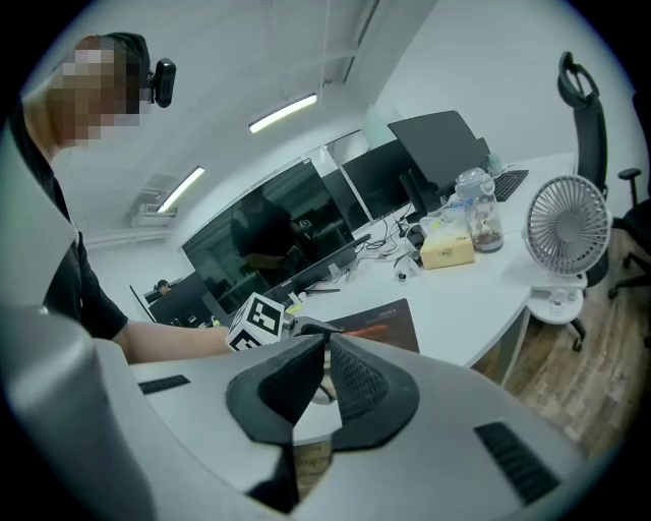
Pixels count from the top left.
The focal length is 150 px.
what is distance of the spot at pixel [280, 317] to the camera
In inches, please. -> 9.2
I want to know how far the spot at pixel [392, 164] is from the camera. In inches, please. -> 30.8
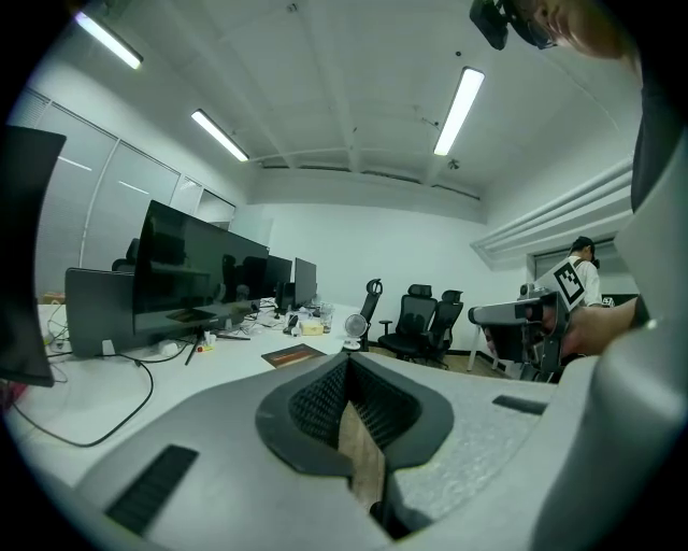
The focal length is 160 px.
what is distance of the spot at pixel [378, 139] to the camera
In inches, please. -> 90.3
I want to know how far the spot at pixel [370, 240] is from the camera. In inches, please. -> 112.4
